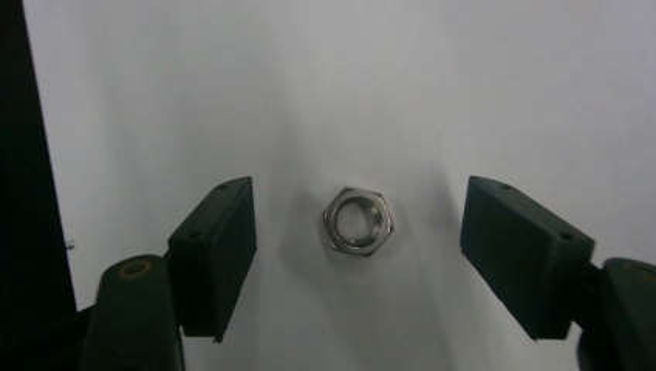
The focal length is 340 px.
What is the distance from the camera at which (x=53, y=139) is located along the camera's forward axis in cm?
12.6

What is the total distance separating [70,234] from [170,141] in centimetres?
5.1

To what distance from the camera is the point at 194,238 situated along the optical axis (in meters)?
0.065

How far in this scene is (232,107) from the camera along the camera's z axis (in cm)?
12.3

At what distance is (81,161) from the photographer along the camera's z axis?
12.5cm

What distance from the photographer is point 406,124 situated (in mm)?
118

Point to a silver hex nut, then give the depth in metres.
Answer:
(358, 221), 0.116 metres

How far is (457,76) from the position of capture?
0.119 meters

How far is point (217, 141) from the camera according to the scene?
122mm

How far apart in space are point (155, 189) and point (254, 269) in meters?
0.047

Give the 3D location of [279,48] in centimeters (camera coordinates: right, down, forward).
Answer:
(-1.7, -5.1, 12.3)

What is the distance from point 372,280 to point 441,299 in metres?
0.024

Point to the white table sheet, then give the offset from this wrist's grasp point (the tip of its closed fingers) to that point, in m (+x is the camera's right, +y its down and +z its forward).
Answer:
[387,93], offset (0.013, -0.041, 0.007)

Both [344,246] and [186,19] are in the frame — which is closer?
[344,246]

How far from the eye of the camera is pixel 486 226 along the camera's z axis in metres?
0.083

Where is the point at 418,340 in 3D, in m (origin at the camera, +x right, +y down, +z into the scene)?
(0.031, 0.052, 0.113)

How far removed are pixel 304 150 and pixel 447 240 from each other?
0.193 ft
